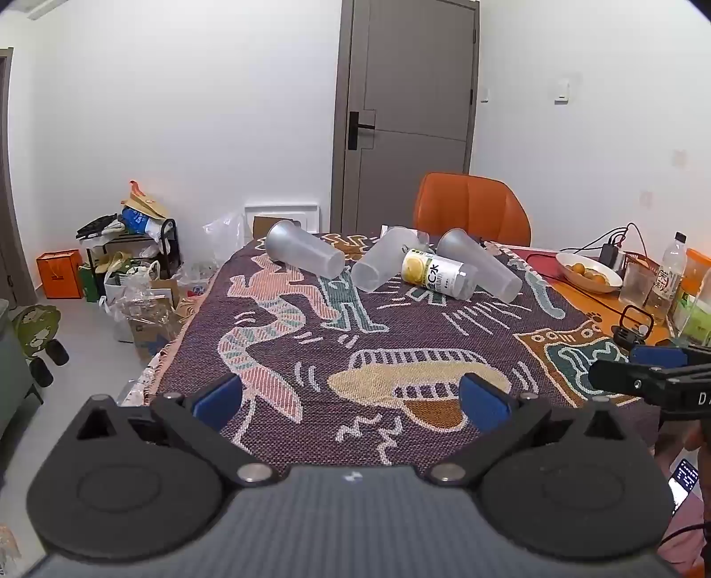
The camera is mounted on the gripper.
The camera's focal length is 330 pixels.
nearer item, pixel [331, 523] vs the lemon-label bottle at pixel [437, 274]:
pixel [331, 523]
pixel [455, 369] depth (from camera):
15.7 inches
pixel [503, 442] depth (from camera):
2.7 inches
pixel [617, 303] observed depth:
24.1 inches
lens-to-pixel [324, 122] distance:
68.8 inches
